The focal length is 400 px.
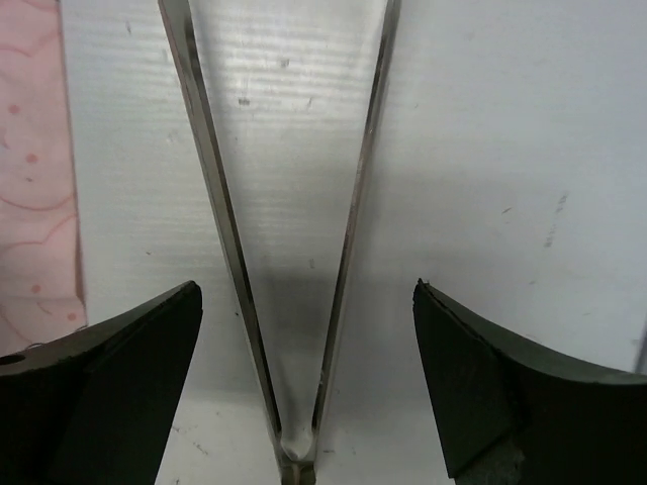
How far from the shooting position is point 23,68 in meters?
0.15

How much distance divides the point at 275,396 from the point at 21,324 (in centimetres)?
12.4

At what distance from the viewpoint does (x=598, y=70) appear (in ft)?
0.52

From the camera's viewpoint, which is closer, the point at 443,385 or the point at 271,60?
the point at 443,385

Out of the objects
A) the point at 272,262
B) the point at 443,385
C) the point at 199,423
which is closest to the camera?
the point at 443,385

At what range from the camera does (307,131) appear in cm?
16.2

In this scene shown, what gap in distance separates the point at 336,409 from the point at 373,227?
0.09m

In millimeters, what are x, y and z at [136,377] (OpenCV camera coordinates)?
(-47, 32, 99)

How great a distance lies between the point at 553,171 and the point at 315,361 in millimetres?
136

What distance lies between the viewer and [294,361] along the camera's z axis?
19.0 centimetres

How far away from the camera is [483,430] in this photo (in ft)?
0.28

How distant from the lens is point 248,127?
0.16 meters

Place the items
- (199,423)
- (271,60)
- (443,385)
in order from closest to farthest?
(443,385) < (271,60) < (199,423)

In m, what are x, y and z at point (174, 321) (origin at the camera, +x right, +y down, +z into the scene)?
(-0.047, 0.023, 0.123)

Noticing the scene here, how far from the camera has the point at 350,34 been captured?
6.06 inches

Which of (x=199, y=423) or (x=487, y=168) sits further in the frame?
(x=199, y=423)

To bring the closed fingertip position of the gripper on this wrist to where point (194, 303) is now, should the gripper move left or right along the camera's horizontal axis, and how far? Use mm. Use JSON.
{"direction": "left", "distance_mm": 41}

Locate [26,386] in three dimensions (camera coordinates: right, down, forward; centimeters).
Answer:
(-4.7, 2.2, 6.2)

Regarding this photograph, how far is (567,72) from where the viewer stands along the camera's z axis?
0.519 feet

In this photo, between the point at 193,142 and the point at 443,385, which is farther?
the point at 193,142

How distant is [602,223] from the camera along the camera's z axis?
17.4cm

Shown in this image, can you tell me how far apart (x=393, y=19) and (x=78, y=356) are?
15.4cm

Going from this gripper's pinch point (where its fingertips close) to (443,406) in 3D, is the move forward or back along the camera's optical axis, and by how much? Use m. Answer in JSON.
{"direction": "back", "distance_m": 0.034}

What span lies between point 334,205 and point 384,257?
3.2cm

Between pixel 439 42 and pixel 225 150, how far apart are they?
9.6 centimetres

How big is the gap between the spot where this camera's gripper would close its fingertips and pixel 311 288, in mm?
31

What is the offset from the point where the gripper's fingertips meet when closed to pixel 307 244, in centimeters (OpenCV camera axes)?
(-0.1, -1.9, 2.5)
